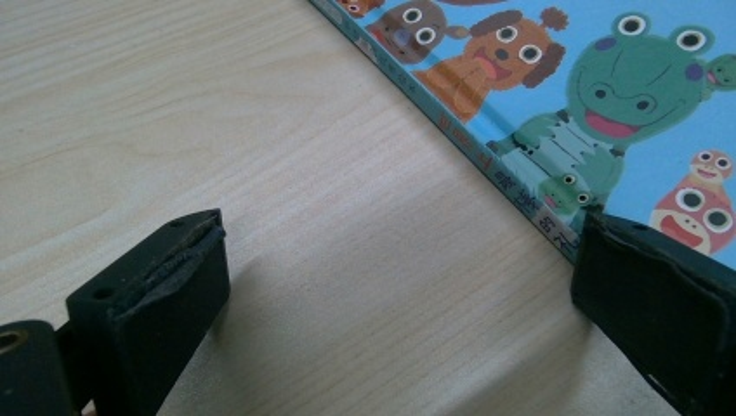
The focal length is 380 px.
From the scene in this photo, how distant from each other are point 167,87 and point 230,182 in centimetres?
4.8

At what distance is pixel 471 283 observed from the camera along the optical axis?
0.335ft

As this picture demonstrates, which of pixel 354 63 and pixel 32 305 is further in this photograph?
pixel 354 63

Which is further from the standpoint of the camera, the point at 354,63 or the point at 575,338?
the point at 354,63

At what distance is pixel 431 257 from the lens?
0.345 ft

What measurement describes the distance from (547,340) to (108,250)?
12.2 centimetres

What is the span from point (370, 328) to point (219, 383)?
39 millimetres

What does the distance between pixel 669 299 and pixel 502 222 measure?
48 millimetres

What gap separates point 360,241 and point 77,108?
109mm

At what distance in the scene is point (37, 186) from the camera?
115 millimetres

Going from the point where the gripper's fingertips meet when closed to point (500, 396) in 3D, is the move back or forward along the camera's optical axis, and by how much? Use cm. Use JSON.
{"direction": "back", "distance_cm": 2.3}

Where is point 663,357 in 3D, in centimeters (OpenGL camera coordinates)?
(5.3, -2.7, -6.7)

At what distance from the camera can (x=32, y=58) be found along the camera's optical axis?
13.9 centimetres

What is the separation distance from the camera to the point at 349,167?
11.8 centimetres

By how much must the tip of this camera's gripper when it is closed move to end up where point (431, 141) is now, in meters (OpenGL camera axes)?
(0.011, 0.029, -0.009)

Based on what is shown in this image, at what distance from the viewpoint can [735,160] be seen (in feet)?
0.328

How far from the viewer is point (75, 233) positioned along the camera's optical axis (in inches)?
4.26

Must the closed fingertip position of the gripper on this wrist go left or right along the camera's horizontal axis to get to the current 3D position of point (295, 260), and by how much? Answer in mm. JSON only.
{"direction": "left", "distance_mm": 30}

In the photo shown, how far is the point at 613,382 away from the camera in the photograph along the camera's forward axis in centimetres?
9.1

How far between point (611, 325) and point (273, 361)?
0.077 m

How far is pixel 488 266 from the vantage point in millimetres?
104

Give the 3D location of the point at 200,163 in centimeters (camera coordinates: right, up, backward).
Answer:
(-5.3, 1.4, -11.8)

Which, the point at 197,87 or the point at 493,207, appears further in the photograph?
the point at 197,87

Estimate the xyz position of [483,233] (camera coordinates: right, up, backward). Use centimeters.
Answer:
(3.3, -0.7, -10.8)

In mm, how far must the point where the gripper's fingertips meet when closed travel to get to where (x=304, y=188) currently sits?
32
